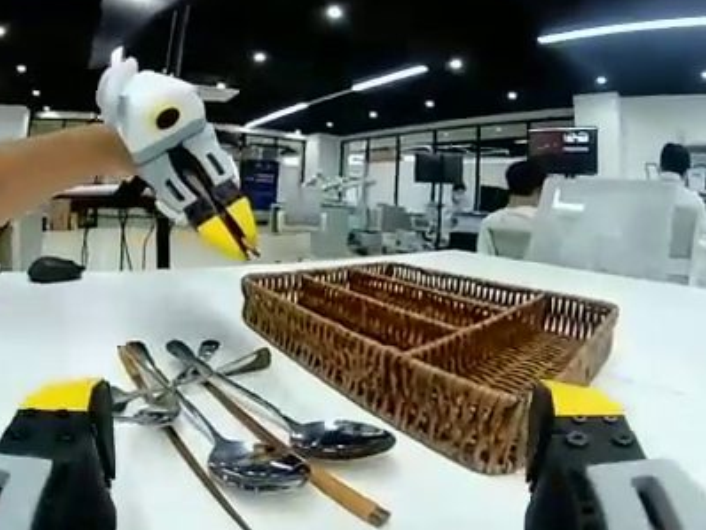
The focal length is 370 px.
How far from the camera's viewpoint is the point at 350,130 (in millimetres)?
5353

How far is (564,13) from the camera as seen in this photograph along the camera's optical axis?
8.131 feet

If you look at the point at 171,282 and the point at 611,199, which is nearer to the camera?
the point at 171,282

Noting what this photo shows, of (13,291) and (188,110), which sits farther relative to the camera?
(13,291)

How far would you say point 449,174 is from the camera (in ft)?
13.469

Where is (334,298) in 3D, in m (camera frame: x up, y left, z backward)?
(-0.037, 0.020, -0.415)

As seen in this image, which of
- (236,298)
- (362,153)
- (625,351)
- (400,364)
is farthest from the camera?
(362,153)

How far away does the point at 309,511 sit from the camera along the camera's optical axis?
0.154 meters

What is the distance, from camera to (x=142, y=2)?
0.621m

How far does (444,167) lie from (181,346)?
4152 millimetres

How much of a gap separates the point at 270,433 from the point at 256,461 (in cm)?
4.6

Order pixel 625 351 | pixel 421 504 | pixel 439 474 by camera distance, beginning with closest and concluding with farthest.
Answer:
pixel 421 504 < pixel 439 474 < pixel 625 351

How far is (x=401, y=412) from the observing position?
0.228 meters

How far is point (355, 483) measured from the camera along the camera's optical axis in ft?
0.584

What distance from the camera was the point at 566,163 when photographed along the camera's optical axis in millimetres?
2519

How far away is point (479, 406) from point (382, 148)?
220.78 inches

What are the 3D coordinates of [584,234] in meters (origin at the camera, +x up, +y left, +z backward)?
(0.064, -0.652, -0.908)

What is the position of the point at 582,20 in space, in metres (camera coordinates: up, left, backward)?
(2.185, -2.269, -2.484)

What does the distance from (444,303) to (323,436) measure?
24.5 centimetres

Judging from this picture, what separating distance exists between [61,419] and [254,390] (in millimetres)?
207

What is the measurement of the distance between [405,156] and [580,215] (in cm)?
475.1

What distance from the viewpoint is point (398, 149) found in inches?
214.02

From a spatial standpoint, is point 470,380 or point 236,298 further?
point 236,298
